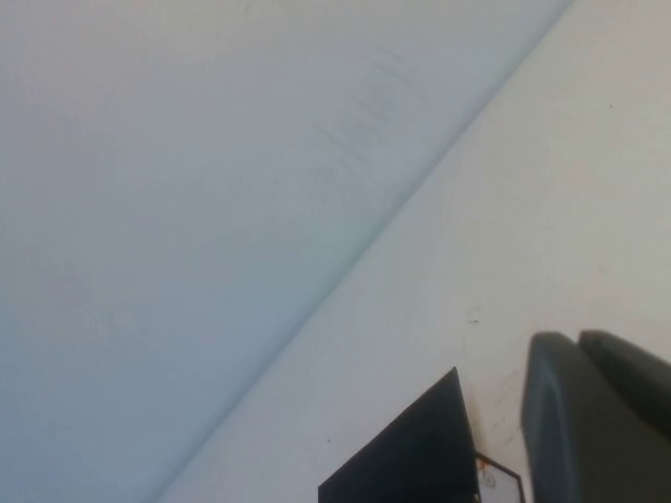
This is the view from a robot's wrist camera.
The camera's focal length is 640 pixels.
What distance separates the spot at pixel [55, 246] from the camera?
Approximately 72.4 cm
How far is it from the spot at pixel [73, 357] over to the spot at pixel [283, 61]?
Approximately 43.4 cm
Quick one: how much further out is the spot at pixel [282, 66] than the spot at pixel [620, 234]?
Approximately 26.8 cm
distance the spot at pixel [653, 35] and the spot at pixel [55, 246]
Approximately 62.7 cm
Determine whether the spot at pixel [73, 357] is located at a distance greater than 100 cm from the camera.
No
